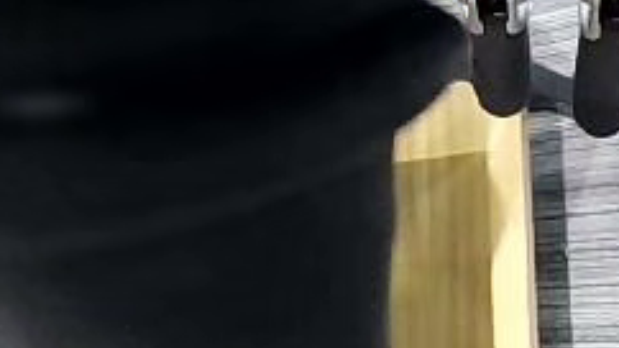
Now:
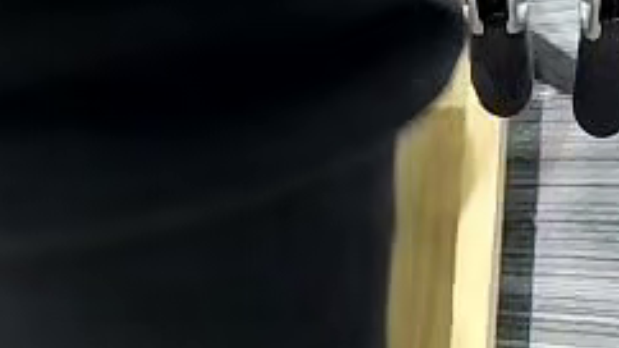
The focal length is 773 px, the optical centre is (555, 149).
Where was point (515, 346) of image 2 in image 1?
out of view
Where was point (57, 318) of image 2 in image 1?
on the gripper
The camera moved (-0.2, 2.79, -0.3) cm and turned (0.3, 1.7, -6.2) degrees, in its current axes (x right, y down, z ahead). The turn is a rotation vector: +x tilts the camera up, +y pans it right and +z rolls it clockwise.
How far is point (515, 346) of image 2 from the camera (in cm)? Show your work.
In image 1: out of view, so can't triangulate
Estimated depth ~ 65.3 cm
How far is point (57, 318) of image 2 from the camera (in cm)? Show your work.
In image 1: it moves with the camera, so can't triangulate
Estimated depth ~ 5.2 cm
